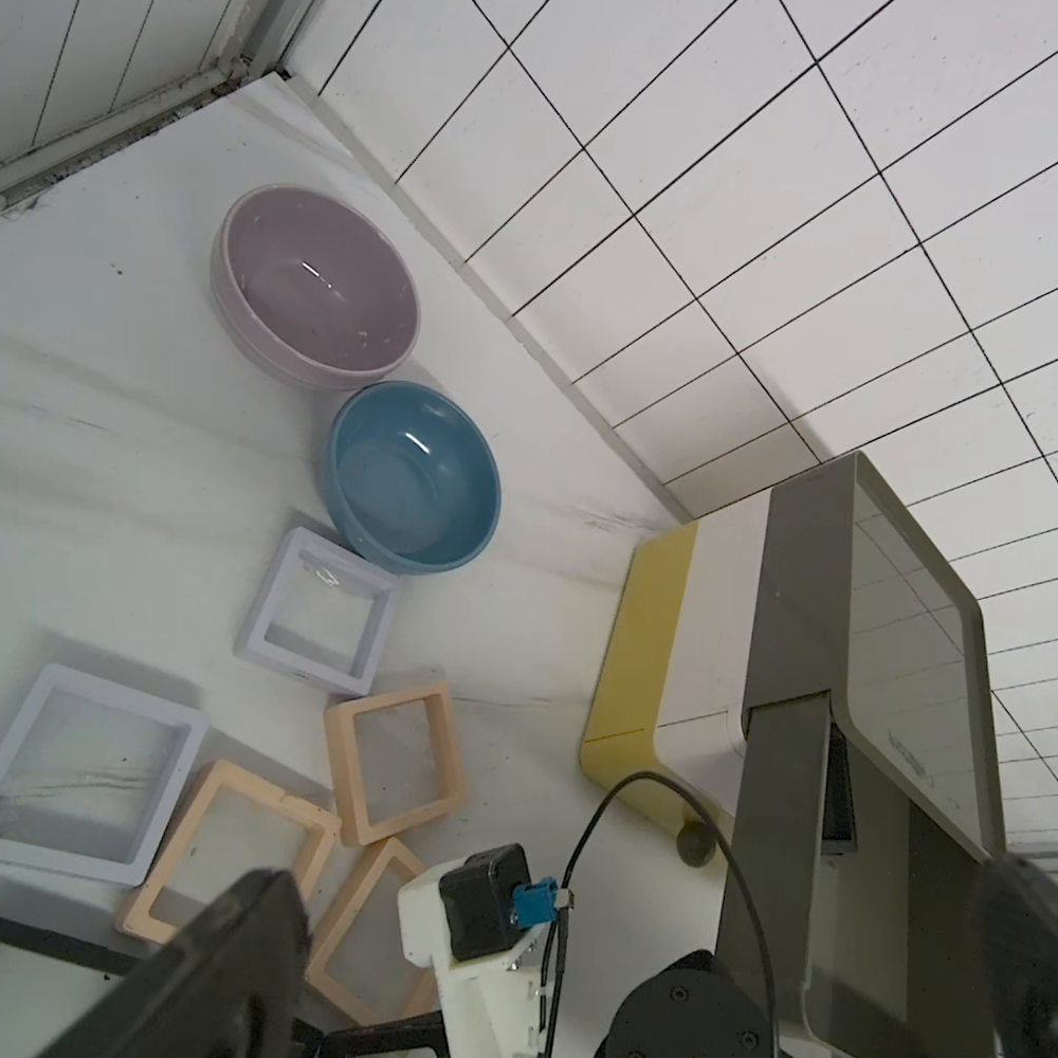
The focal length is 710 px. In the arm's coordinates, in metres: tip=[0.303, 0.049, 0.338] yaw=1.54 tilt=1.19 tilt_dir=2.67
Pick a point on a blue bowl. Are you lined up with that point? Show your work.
Blue bowl: at (409, 470)
Spot straight below the gripper: (33, 920)
Offset right in the picture ≈ 0.128 m
Offset up in the picture ≈ 0.251 m
Picture right, in the arm's axes = (cos(yaw), sin(yaw)) = (cos(1.54), sin(1.54)) = (0.031, 1.000)
Picture up, in the arm's axes = (-sin(yaw), cos(yaw)) = (-1.000, 0.031)
Move = offset right × picture right + offset up × picture up = 0.128 × (0.031, 1.000) + 0.251 × (-1.000, 0.031) = (-0.247, 0.136) m
New position = tip + move = (0.303, 0.049) + (-0.247, 0.136) = (0.056, 0.185) m
Length of the move = √((-0.247)² + 0.136²) = 0.282 m
Lined up (within 0.02 m)? 0.282 ≥ 0.02, so no
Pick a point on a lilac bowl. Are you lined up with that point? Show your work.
Lilac bowl: at (318, 303)
Spot straight below the gripper: (33, 920)
Offset right in the picture ≈ 0.039 m
Offset up in the picture ≈ 0.323 m
Picture right, in the arm's axes = (cos(yaw), sin(yaw)) = (cos(1.54), sin(1.54)) = (0.031, 1.000)
Picture up, in the arm's axes = (-sin(yaw), cos(yaw)) = (-1.000, 0.031)
Move = offset right × picture right + offset up × picture up = 0.039 × (0.031, 1.000) + 0.323 × (-1.000, 0.031) = (-0.322, 0.049) m
New position = tip + move = (0.303, 0.049) + (-0.322, 0.049) = (-0.019, 0.098) m
Length of the move = √((-0.322)² + 0.049²) = 0.326 m
Lined up (within 0.02 m)? 0.326 ≥ 0.02, so no
